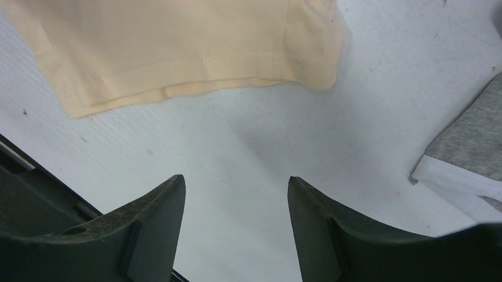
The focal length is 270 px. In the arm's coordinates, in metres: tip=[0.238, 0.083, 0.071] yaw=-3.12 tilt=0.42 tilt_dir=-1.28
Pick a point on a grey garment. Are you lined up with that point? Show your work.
Grey garment: pixel (469, 146)
Where the gripper would land: (246, 135)
Gap right in the image ≈ 0.154 m
Gap up in the image ≈ 0.004 m
Image right, in the arm's axes = (cos(yaw), sin(yaw)) = (cos(-3.12), sin(-3.12)) = (-1.000, -0.022)
Image up, in the arm's axes = (-sin(yaw), cos(yaw)) = (0.022, -1.000)
Move = gap right × image right + gap up × image up = 0.154 × (-1.000, -0.022) + 0.004 × (0.022, -1.000) = (-0.154, -0.007) m
Goal = tip + move = (0.238, 0.083) + (-0.154, -0.007) = (0.084, 0.076) m
Distance to move = √((-0.154)² + (-0.007)²) = 0.154 m
Lined up (within 0.02 m)? 0.154 ≥ 0.02, so no
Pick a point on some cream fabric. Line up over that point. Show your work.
Cream fabric: pixel (133, 51)
Where the gripper would land: (246, 135)
Gap right in the image ≈ -0.079 m
Gap up in the image ≈ 0.060 m
Image right, in the arm's axes = (cos(yaw), sin(yaw)) = (cos(-3.12), sin(-3.12)) = (-1.000, -0.022)
Image up, in the arm's axes = (-sin(yaw), cos(yaw)) = (0.022, -1.000)
Move = gap right × image right + gap up × image up = -0.079 × (-1.000, -0.022) + 0.060 × (0.022, -1.000) = (0.080, -0.058) m
Goal = tip + move = (0.238, 0.083) + (0.080, -0.058) = (0.318, 0.025) m
Distance to move = √(0.080² + (-0.058)²) = 0.099 m
Lined up before the move (within 0.02 m)? 0.099 ≥ 0.02, so no
